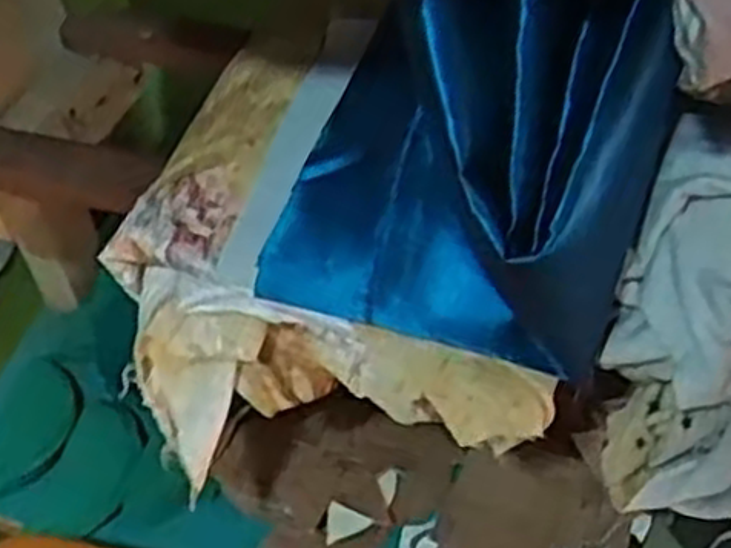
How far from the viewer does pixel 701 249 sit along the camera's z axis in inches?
19.89

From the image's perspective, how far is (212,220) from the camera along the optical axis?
56.8 cm

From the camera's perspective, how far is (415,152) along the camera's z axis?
0.55 m

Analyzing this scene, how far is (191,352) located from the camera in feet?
1.91

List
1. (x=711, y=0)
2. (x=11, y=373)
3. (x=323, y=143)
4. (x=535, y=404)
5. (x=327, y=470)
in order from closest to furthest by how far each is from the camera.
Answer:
(x=711, y=0) → (x=535, y=404) → (x=323, y=143) → (x=327, y=470) → (x=11, y=373)

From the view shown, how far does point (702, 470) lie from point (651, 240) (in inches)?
4.62

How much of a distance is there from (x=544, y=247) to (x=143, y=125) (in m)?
0.74

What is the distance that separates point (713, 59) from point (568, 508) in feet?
1.46

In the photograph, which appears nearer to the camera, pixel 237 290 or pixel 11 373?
pixel 237 290

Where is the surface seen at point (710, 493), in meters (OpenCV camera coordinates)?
(0.171, 0.109, 0.527)

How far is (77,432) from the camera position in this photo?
0.86 meters

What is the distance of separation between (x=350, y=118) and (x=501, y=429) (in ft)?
0.60

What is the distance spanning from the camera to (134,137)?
1072 millimetres

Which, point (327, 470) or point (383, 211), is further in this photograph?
point (327, 470)

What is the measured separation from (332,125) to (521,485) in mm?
323

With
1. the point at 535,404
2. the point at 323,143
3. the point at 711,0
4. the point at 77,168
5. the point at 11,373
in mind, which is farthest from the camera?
the point at 11,373

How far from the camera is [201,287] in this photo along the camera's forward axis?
56.4cm

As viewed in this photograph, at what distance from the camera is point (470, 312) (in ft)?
1.71

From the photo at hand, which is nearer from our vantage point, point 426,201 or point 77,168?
point 426,201

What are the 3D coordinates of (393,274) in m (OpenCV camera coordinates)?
(0.014, 0.000, 0.530)

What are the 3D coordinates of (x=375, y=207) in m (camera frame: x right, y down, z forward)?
(0.005, -0.034, 0.546)

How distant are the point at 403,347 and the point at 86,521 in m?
0.38

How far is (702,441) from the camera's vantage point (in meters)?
0.53
